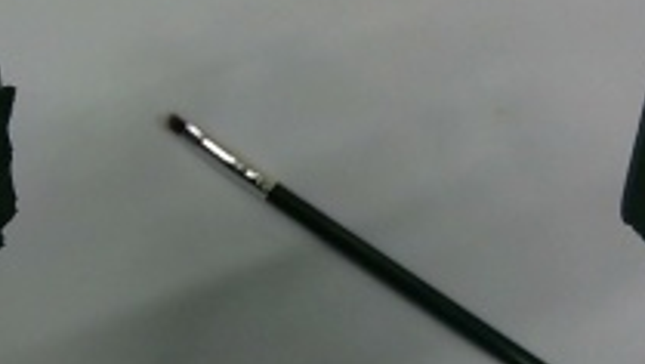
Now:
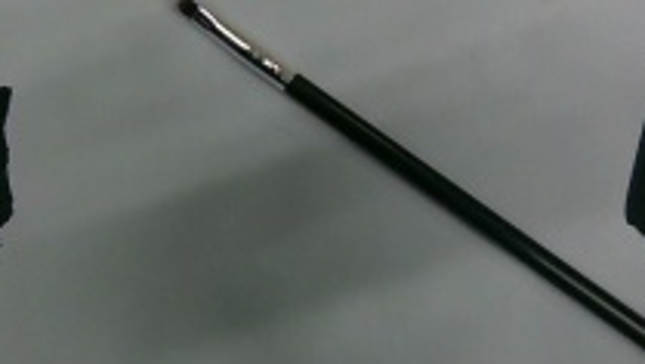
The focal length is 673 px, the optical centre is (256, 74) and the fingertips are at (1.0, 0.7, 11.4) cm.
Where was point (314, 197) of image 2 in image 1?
[297, 298]
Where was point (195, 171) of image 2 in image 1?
[184, 276]
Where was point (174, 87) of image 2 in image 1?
[164, 198]
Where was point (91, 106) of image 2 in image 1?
[86, 215]
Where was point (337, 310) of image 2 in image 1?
out of view
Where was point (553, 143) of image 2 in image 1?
[523, 242]
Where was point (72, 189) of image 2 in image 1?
[67, 293]
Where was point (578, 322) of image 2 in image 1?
out of view
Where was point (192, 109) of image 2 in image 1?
[181, 218]
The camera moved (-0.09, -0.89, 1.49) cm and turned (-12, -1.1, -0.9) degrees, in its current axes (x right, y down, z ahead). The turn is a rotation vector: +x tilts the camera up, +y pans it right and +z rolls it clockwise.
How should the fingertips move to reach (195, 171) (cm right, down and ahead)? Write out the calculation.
In image 1: (184, 276)
Lens distortion: small
Corrected for the turn = (184, 276) rotated by (12, 1.1, 0.9) degrees = (198, 128)
Disparity in y = 128 - 171 = -43 px
Pixels from centre = 128 - 74 = 54 px
Depth = (focal length * move down - pixels from centre * move ahead) / disparity = (673 * (-0.89) - 54 * 1.49) / (-43) = (-598.97 - 80.46) / (-43) = -679.43 / (-43) = 15.8 cm
Right of the camera = (x - centre x) * depth / focal length = (195 - 256) * 15.8 / 673 = -1.4 cm
Down from the camera = (y - centre y) * depth / focal length = (171 - 74) * 15.8 / 673 = 2.3 cm
From the fingertips = (right, down, depth) - fingertips = (-1.4, 2.3, 15.8) - (1.0, 0.7, 11.4) = (-2.4, 1.6, 4.4) cm
Between the fingers? no
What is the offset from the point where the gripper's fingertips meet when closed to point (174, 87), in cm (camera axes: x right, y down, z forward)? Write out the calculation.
In image 1: (164, 198)
Lens distortion: small
Corrected for the turn = (164, 198) rotated by (12, 1.1, 0.9) degrees = (178, 54)
Disparity in y = 54 - 87 = -33 px
Pixels from centre = 54 - 74 = -20 px
Depth = (focal length * move down - pixels from centre * move ahead) / disparity = (673 * (-0.89) - (-20) * 1.49) / (-33) = (-598.97 - (-29.8)) / (-33) = -569.17 / (-33) = 17.2 cm
Right of the camera = (x - centre x) * depth / focal length = (174 - 256) * 17.2 / 673 = -2.1 cm
Down from the camera = (y - centre y) * depth / focal length = (87 - 74) * 17.2 / 673 = 0.3 cm
From the fingertips = (right, down, depth) - fingertips = (-2.1, 0.3, 17.2) - (1.0, 0.7, 11.4) = (-3.1, -0.4, 5.8) cm
Between the fingers? no
